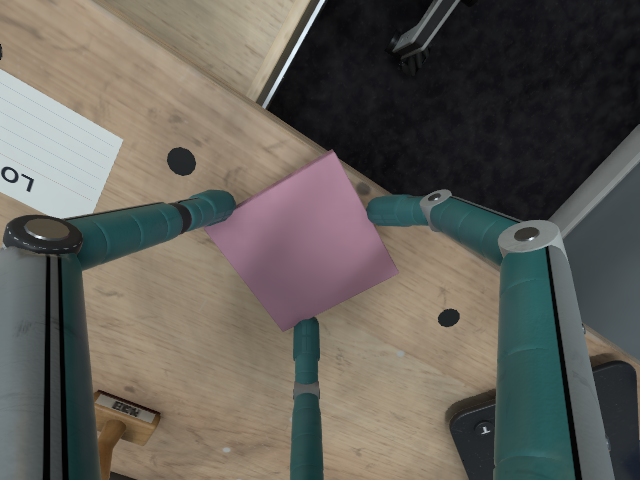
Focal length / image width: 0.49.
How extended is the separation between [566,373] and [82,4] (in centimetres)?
26.3

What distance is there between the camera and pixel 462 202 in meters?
0.12

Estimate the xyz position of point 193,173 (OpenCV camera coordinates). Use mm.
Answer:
(-85, -45, 220)

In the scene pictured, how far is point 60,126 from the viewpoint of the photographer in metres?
0.20

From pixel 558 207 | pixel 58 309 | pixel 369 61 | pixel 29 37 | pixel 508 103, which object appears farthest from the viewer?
pixel 558 207

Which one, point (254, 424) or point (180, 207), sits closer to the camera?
point (180, 207)

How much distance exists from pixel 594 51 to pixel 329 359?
1287 millimetres

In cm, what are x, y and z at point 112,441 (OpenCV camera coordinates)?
(-17.1, 16.6, 26.8)

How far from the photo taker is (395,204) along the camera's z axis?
149 millimetres

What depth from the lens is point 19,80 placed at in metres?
0.19

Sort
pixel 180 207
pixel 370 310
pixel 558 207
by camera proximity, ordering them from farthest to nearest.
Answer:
pixel 558 207, pixel 370 310, pixel 180 207

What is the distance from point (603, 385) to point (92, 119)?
452 millimetres

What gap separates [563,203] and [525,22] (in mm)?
622

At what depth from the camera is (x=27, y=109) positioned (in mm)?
200

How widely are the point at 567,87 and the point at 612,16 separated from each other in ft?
0.68

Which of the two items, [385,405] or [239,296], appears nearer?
[239,296]

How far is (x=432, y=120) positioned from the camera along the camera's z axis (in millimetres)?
1054

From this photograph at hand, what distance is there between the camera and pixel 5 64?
191 millimetres

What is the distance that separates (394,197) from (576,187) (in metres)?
1.35

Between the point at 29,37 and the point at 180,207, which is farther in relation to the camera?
the point at 29,37

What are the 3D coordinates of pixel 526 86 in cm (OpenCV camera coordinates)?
(65.0, -48.3, 102.7)

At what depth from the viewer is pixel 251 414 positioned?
12.18 inches

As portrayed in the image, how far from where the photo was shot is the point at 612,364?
0.928 feet
